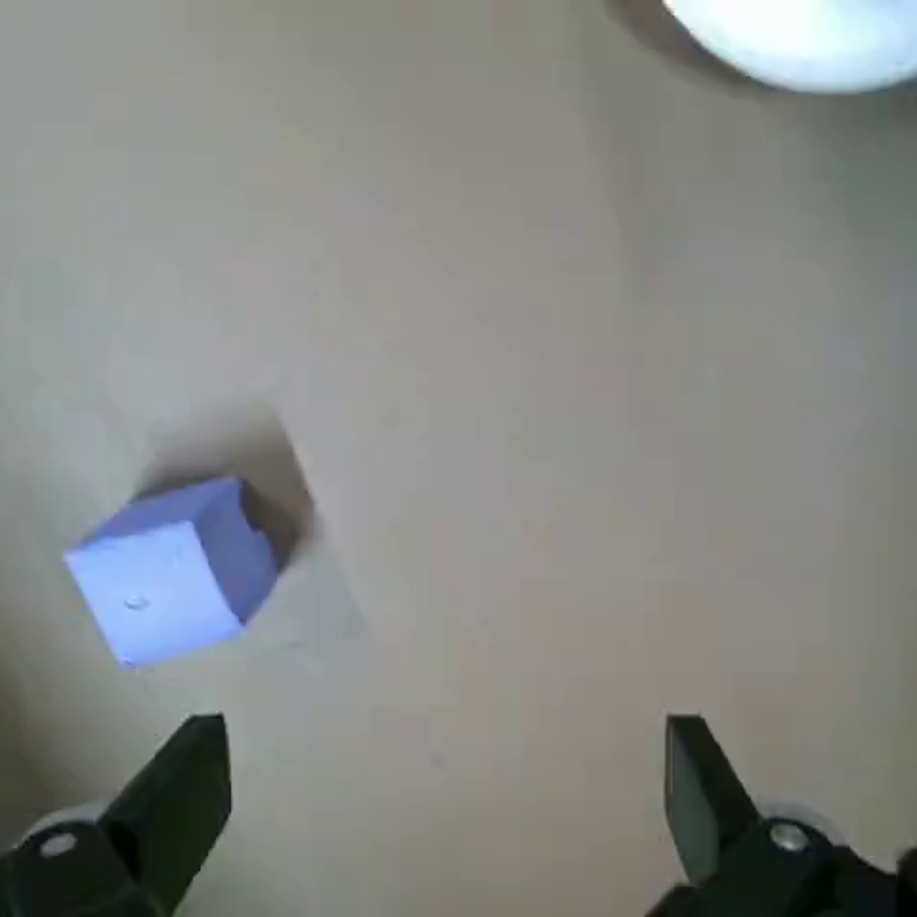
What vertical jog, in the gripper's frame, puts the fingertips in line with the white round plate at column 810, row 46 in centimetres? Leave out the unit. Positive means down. -20.4
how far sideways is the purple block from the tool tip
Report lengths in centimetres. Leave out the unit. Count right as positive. -12.4
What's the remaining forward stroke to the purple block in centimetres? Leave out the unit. 15.0
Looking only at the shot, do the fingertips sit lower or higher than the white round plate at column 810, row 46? lower
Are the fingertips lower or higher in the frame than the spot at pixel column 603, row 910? higher
